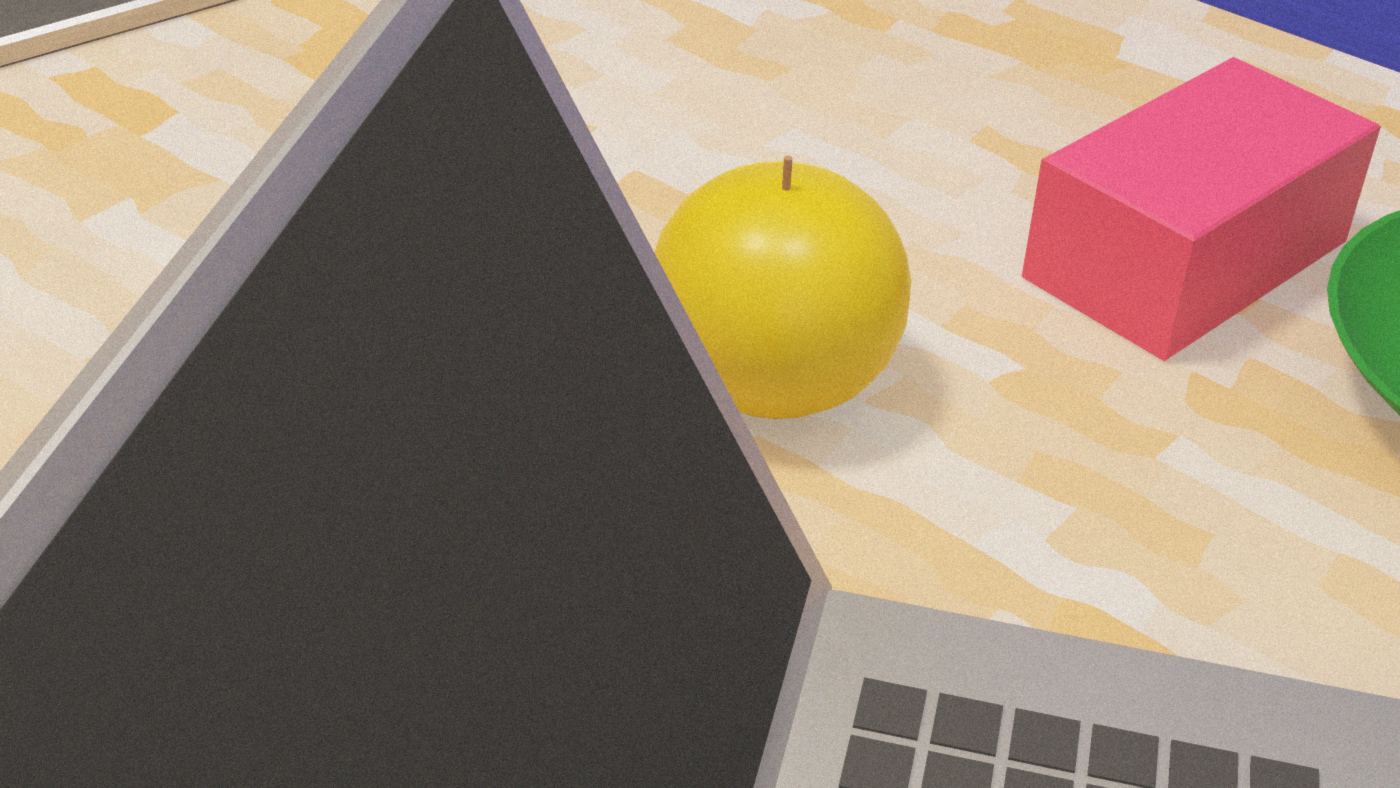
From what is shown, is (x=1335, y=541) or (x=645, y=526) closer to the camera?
(x=645, y=526)

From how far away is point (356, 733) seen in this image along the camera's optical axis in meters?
0.305

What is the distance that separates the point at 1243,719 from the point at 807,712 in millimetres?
108

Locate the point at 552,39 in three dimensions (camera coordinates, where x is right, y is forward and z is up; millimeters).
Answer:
(-58, 736, 140)

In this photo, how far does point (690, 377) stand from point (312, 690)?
16.3 cm

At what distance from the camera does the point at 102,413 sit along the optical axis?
0.269 metres

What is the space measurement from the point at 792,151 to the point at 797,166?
0.138 m

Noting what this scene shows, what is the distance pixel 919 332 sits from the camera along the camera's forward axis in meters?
0.596

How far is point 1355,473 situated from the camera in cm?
54.9

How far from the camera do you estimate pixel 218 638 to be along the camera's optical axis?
0.920 feet

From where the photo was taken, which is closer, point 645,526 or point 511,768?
point 511,768

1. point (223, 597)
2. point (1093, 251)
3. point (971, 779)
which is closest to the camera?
point (223, 597)

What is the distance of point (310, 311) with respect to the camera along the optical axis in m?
0.316

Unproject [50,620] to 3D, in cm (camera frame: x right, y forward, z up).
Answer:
(-8.8, 25.2, -3.1)

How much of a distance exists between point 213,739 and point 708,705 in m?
0.160

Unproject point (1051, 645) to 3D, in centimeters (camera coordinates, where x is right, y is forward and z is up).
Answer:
(9.0, 47.6, -6.4)

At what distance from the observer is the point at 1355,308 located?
1.904 ft

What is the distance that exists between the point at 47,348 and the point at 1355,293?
16.13 inches

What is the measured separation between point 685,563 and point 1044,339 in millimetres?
216

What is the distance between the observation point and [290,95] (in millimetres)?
697

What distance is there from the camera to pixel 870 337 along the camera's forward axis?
0.525 meters

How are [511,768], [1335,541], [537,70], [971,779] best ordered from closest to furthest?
1. [511,768]
2. [537,70]
3. [971,779]
4. [1335,541]

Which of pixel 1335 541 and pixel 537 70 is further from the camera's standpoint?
pixel 1335 541
